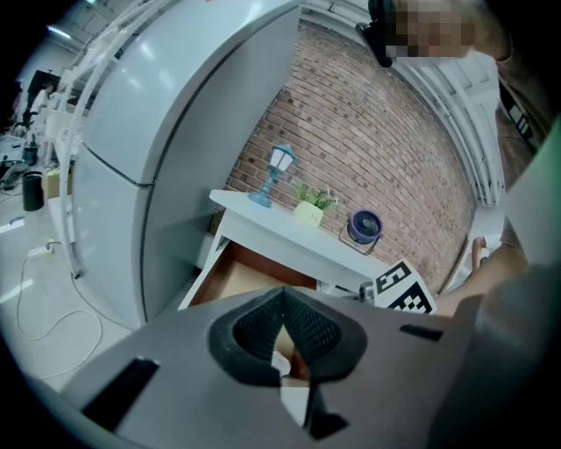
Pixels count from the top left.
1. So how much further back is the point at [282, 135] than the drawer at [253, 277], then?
Approximately 32 centimeters.
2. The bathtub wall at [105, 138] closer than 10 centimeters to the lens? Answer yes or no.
I can't spot any bathtub wall.
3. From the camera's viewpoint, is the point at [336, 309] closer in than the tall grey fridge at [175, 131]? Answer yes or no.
yes
